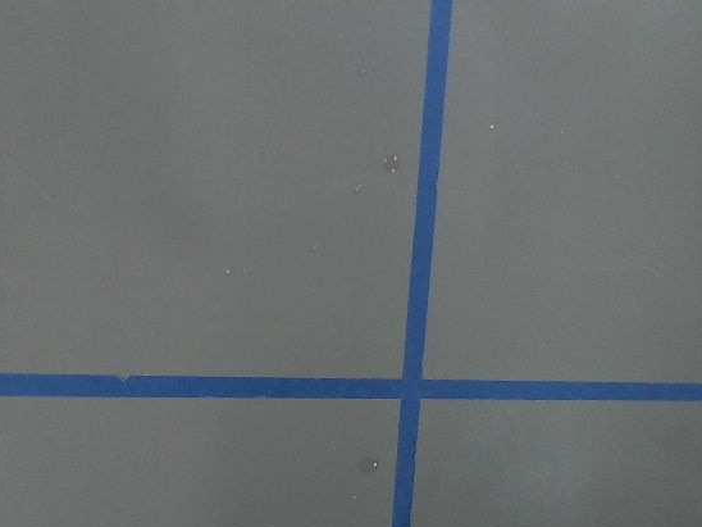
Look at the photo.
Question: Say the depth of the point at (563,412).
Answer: About 12.1 inches.

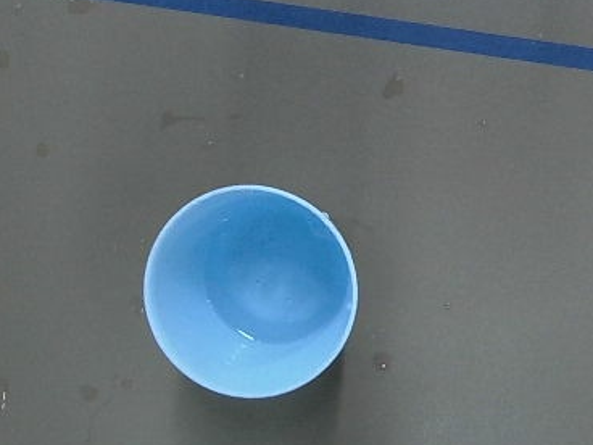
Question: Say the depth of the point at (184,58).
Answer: About 13.6 inches.

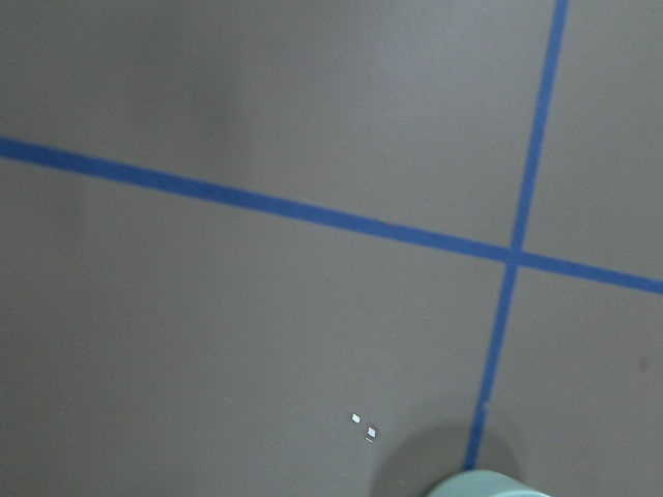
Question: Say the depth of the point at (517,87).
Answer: About 12.1 inches.

